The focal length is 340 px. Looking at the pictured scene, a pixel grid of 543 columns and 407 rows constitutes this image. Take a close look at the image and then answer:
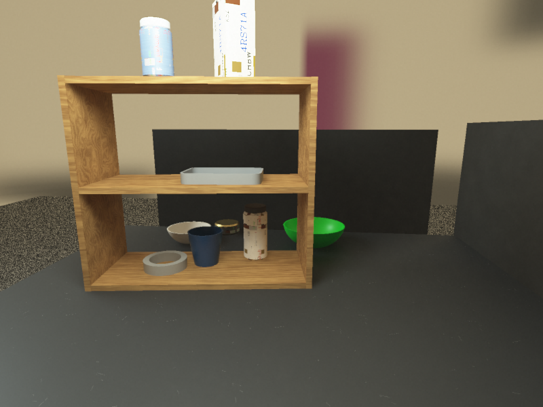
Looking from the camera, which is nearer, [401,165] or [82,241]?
[82,241]

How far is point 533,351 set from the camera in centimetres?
53.8

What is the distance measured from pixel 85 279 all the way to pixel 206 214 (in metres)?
0.806

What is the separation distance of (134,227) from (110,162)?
436mm

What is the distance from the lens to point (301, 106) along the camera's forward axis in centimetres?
82.7

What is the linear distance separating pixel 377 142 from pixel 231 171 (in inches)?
30.68

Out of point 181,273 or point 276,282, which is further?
point 181,273

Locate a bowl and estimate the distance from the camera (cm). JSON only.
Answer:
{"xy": [318, 228], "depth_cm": 110.9}

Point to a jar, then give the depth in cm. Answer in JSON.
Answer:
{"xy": [255, 231], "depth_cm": 85.3}

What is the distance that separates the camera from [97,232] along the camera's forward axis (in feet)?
2.518

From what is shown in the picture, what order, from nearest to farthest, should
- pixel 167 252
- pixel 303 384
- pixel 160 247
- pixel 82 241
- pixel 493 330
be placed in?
pixel 303 384 → pixel 493 330 → pixel 82 241 → pixel 167 252 → pixel 160 247

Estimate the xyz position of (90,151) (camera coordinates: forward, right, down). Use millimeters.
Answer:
(739, -399, -114)

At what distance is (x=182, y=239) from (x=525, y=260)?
0.881 m

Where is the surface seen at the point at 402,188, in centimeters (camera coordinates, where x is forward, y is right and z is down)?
(140.7, 54.8, -6.1)

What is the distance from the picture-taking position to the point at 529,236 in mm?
756

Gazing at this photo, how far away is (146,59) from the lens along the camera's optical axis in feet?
2.157

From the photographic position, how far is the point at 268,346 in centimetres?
55.1

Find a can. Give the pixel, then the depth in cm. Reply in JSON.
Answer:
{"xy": [228, 226], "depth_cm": 111.9}

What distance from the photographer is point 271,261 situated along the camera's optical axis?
0.871 m

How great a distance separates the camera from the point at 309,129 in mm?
687
